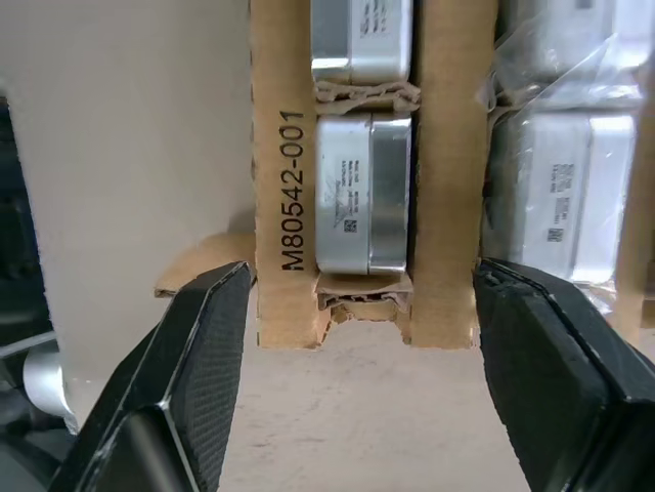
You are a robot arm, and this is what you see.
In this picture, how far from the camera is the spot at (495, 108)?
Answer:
9.3 centimeters, roughly.
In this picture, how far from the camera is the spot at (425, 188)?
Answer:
10.0 centimeters, roughly.
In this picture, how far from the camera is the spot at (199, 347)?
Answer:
6.5 centimeters, roughly.
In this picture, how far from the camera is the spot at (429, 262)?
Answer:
10.4 centimeters, roughly.
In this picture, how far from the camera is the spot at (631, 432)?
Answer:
5.6 centimeters, roughly.
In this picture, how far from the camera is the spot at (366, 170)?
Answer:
9.6 centimeters, roughly.
